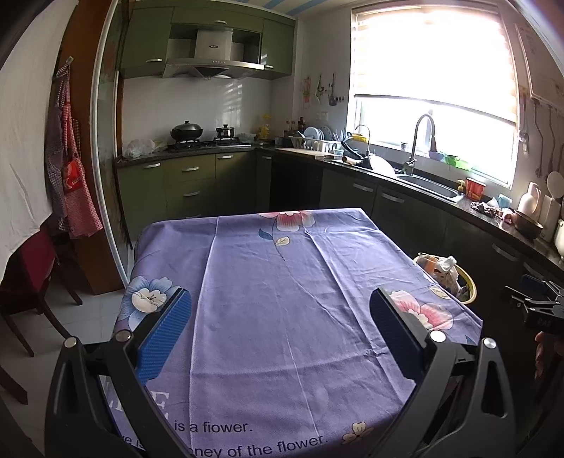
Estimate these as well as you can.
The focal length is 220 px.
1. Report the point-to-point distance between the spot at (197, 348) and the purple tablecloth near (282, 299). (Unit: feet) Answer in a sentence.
The spot at (197, 348) and the purple tablecloth near (282, 299) are 0.5 feet apart.
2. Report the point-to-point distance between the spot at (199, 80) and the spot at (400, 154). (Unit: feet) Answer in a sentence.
The spot at (199, 80) and the spot at (400, 154) are 6.7 feet apart.
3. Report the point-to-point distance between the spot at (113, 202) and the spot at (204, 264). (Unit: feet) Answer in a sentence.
The spot at (113, 202) and the spot at (204, 264) are 4.4 feet apart.
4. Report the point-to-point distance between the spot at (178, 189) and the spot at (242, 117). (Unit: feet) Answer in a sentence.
The spot at (178, 189) and the spot at (242, 117) are 3.7 feet apart.
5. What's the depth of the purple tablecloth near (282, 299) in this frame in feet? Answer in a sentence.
From where the picture was taken, the purple tablecloth near (282, 299) is about 1.1 feet away.
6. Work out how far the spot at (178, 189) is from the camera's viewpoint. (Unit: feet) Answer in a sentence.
The distance between the lens and the spot at (178, 189) is 5.5 feet.
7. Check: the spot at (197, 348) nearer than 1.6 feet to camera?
yes
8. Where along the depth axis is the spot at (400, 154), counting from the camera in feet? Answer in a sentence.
The spot at (400, 154) is at a depth of 4.4 feet.
